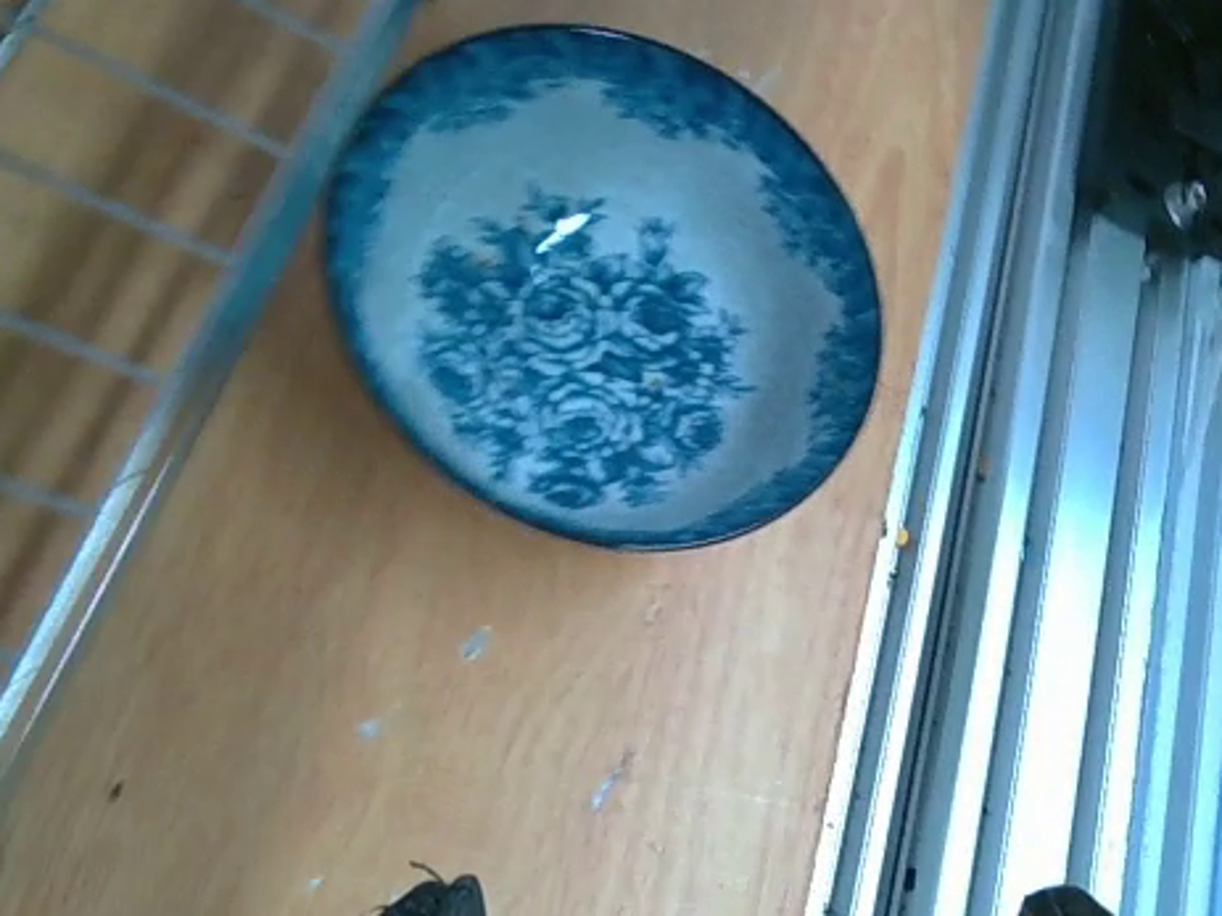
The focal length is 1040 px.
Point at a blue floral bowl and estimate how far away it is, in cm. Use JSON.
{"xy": [605, 294], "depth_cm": 26.1}
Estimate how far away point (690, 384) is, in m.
0.262
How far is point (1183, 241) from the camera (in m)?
0.346
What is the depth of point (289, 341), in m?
0.241
